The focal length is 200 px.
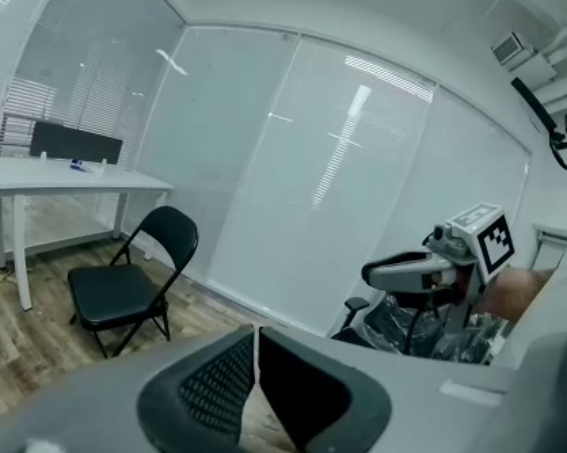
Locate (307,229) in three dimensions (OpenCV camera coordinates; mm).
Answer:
(183, 26, 1571)

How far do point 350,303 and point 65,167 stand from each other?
6.302 feet

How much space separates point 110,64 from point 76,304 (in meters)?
1.717

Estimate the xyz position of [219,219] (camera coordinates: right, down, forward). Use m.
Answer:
(-0.537, -0.064, 1.641)

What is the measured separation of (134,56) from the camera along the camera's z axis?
3.698 ft

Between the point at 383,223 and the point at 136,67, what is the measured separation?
241.4 cm

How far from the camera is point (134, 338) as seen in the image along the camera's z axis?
88.7 centimetres

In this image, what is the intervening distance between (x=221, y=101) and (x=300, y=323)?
2025mm

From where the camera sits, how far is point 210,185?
1.611 meters

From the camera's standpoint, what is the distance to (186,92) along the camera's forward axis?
1520 millimetres

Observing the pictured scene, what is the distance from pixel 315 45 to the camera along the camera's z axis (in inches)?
54.13

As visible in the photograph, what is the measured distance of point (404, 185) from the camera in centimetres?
145.0

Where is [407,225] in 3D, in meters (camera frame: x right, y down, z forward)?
(0.954, -0.007, 1.479)

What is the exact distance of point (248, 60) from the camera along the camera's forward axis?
143.2 centimetres

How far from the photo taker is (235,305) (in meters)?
1.655

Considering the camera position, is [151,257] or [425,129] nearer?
[425,129]

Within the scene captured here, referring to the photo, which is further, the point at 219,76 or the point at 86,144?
the point at 219,76

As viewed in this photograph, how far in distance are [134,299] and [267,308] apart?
117.4cm

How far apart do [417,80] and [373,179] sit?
93.8 cm

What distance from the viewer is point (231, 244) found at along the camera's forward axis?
1.659 m
